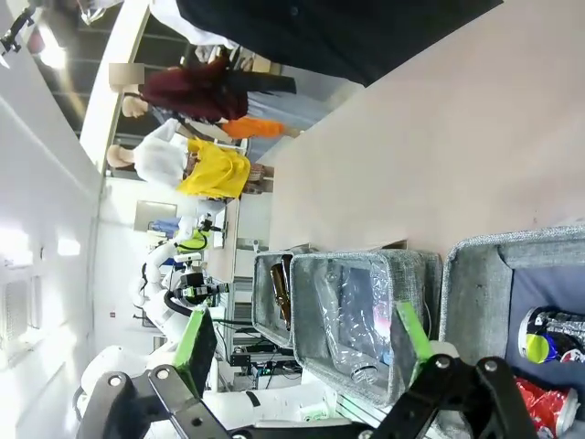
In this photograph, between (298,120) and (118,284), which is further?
(118,284)

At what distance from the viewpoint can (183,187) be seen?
2375mm

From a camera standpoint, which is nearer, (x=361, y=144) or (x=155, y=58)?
(x=361, y=144)

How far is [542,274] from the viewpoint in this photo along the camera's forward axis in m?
0.275

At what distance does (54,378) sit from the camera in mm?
2577

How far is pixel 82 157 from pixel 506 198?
4.742 meters

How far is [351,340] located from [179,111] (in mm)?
1848

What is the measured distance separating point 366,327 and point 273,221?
598 mm

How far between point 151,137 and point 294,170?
1.843m

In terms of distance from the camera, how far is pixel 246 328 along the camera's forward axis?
6.884ft

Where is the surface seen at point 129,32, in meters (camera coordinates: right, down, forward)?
(-3.152, -3.741, 5.048)

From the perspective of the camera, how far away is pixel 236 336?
2.134 meters

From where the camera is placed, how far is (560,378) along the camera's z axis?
0.231m

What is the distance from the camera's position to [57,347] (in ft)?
9.179

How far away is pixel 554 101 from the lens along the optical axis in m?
0.266

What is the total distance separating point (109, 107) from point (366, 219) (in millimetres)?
5888

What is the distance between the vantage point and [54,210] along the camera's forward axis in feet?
9.640

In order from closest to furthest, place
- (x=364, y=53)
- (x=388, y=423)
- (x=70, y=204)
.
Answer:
(x=388, y=423)
(x=364, y=53)
(x=70, y=204)

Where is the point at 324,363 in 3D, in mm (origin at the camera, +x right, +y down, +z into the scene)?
(59, 260, 592)

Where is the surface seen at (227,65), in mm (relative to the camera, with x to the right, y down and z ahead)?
(-442, -1083, 2015)

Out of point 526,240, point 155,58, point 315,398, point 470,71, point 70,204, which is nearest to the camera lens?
point 526,240

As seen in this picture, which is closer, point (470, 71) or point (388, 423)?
point (388, 423)

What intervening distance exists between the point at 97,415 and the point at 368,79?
2.428 ft
